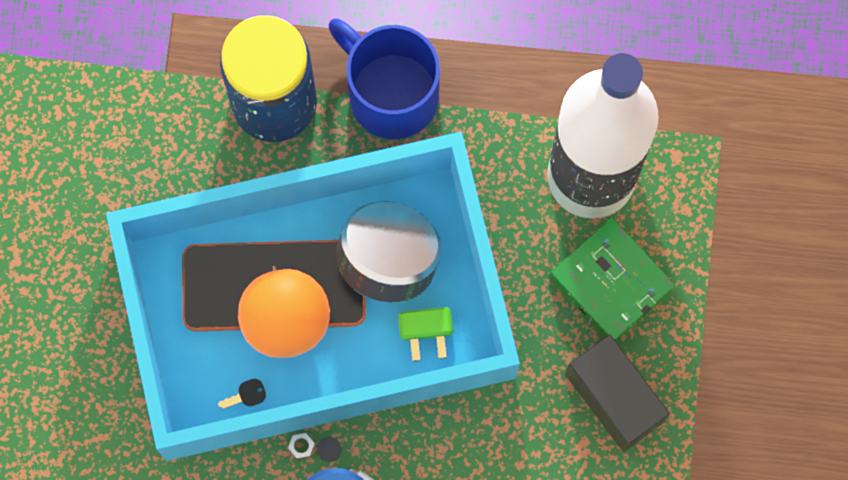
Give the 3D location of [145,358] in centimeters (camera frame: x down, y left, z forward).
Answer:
(9.6, 22.5, 183.4)

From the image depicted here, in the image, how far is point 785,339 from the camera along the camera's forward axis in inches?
75.40

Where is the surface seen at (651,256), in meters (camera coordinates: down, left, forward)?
(0.014, -0.194, 1.930)

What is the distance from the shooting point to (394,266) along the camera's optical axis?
186.5 cm

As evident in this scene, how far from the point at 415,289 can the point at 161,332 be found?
22.0 centimetres

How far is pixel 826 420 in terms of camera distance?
190.0 cm

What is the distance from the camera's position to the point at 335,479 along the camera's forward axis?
1.765m

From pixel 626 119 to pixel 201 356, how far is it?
1.424ft

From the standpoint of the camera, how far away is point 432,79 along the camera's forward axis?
77.07 inches

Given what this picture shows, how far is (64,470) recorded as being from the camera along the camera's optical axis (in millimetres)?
1889

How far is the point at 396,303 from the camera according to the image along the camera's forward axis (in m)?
1.918

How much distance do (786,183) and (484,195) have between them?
0.852 ft

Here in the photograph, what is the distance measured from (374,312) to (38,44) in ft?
2.846

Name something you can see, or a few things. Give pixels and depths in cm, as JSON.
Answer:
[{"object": "bottle", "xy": [602, 139], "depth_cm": 173.4}, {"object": "jar", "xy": [269, 78], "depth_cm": 182.2}]

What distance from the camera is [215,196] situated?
1.864 m
